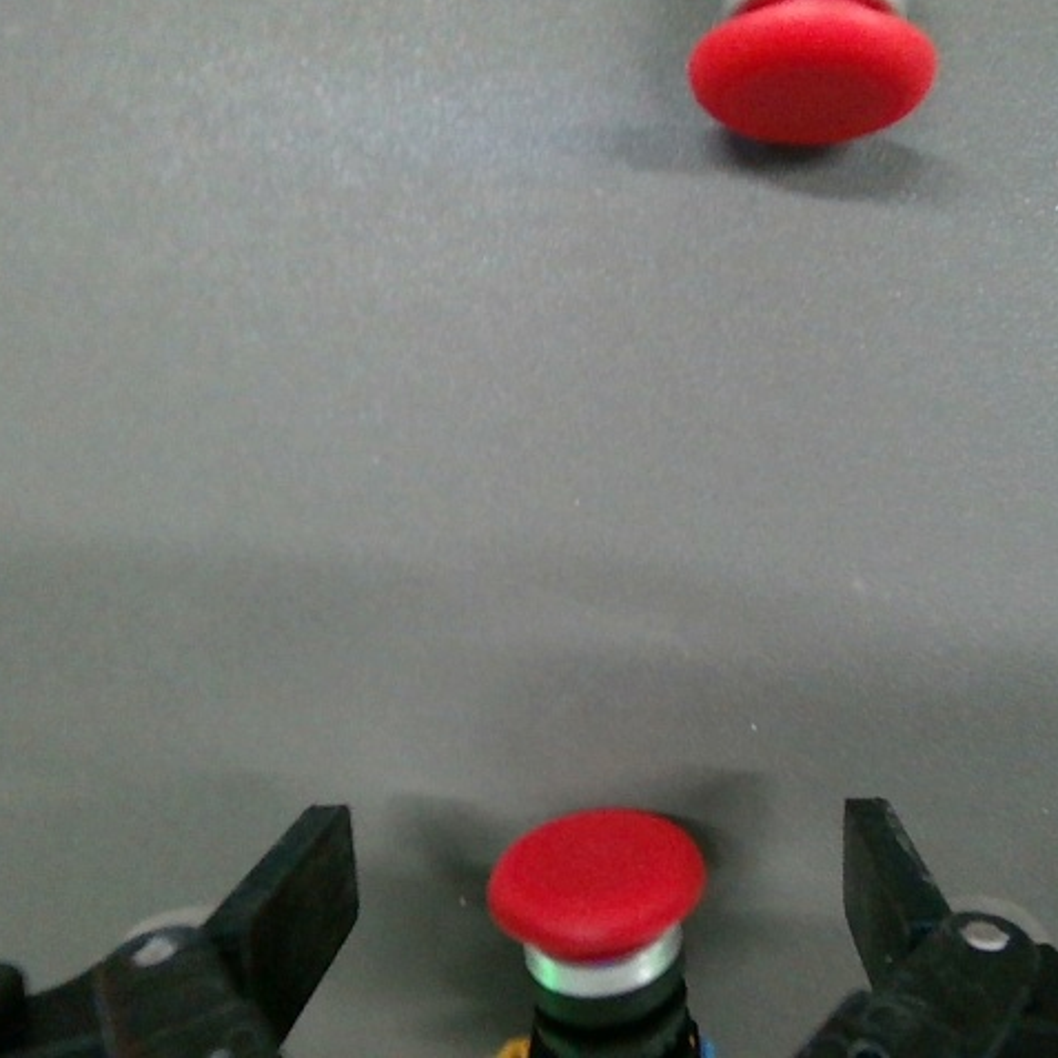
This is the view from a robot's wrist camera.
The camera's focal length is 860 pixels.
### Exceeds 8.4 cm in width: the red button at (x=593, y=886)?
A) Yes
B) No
B

